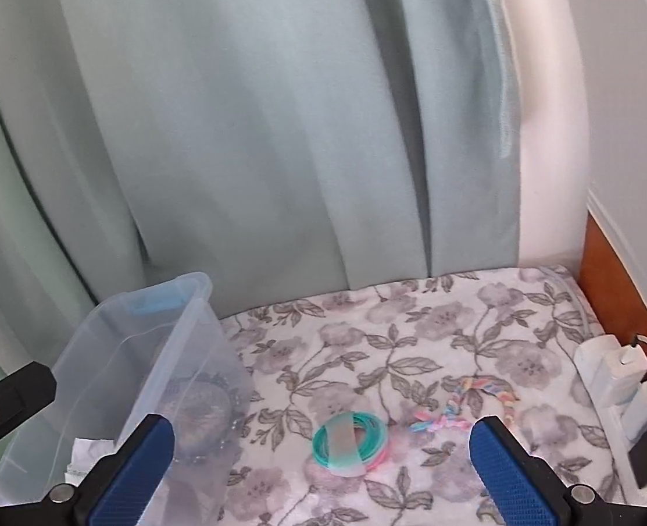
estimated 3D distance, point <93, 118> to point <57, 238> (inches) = 6.9
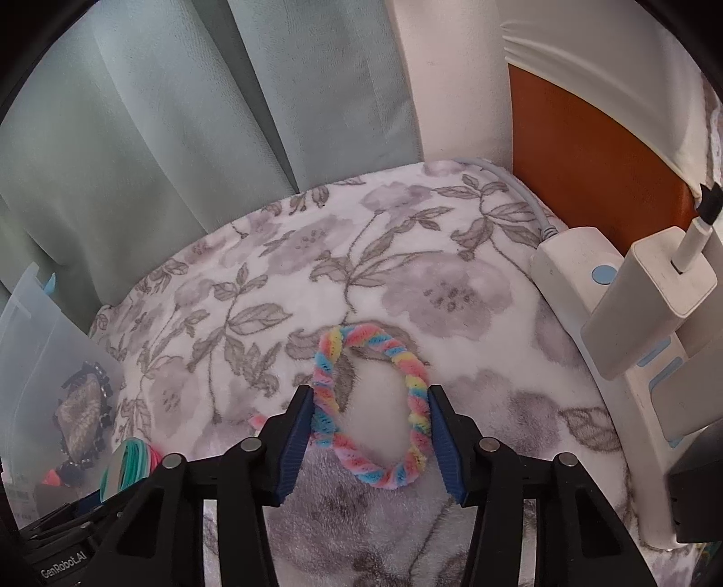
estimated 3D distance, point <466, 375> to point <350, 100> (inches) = 9.1
